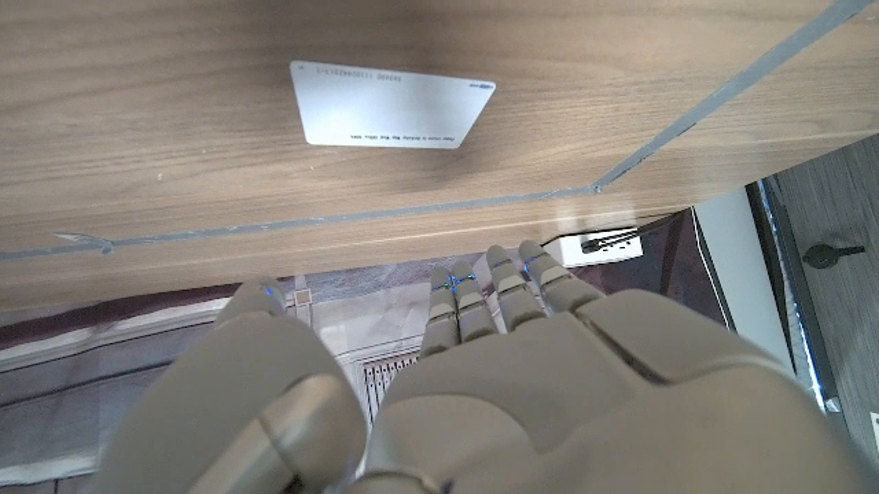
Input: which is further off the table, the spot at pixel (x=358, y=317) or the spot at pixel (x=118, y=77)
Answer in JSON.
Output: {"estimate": "spot at pixel (x=358, y=317)"}
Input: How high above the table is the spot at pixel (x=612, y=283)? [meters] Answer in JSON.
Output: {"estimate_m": 0.086}
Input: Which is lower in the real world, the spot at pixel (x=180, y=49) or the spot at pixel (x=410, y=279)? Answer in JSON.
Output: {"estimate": "spot at pixel (x=180, y=49)"}
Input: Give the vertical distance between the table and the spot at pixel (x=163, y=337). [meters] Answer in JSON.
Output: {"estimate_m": 0.067}
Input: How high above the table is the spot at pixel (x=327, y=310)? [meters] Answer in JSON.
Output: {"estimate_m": 0.062}
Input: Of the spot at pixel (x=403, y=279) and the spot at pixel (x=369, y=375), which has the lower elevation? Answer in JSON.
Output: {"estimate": "spot at pixel (x=403, y=279)"}
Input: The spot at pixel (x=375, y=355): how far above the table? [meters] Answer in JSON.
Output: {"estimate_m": 0.142}
